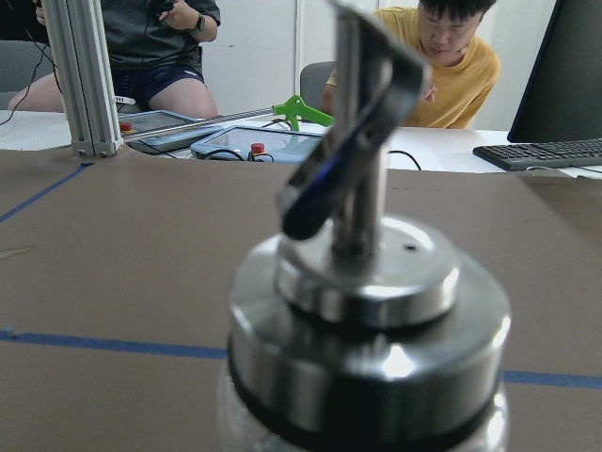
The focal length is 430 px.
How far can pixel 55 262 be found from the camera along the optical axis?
395 mm

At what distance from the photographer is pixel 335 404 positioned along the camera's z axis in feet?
0.363

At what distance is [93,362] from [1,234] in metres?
0.241

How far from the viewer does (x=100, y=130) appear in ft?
2.049

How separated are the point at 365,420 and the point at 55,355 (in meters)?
0.257

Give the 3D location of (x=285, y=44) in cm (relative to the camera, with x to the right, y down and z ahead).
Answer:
(-9.0, -96.6, 233.8)

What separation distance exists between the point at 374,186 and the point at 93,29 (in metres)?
0.588

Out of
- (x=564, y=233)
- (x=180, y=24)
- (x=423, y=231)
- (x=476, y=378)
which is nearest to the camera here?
(x=476, y=378)

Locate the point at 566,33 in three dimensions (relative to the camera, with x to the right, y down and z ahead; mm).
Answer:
(355, -256, 580)

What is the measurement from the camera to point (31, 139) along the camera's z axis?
108.7 cm

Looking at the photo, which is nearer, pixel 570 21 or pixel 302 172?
pixel 302 172

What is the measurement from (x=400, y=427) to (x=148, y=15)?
1.701m

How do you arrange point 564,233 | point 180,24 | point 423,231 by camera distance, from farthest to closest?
1. point 180,24
2. point 564,233
3. point 423,231

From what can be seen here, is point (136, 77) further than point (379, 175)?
Yes

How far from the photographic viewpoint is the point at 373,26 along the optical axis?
10.6 cm

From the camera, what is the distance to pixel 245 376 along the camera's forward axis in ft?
0.411

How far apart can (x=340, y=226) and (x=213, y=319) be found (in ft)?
0.749

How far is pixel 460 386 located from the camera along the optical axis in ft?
0.367

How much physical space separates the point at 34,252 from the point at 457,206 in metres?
0.460

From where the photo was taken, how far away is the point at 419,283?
11.5 centimetres

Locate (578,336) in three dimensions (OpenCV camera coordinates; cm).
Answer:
(20.5, 8.3, 32.1)

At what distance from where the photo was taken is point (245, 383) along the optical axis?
12.6cm

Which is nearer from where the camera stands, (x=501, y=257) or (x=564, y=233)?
(x=501, y=257)
